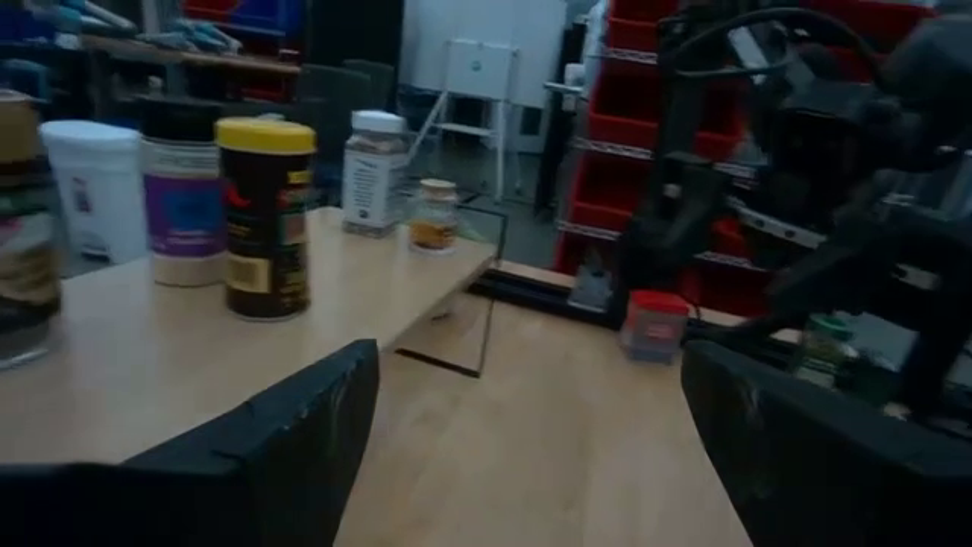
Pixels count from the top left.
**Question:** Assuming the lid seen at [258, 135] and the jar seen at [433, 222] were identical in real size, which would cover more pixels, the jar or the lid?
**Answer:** The lid.

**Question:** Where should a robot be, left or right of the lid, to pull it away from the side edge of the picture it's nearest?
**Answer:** Right.

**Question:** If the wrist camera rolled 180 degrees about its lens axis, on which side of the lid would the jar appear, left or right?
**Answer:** Left.

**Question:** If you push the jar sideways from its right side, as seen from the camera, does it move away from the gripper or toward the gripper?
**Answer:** Away from the gripper.

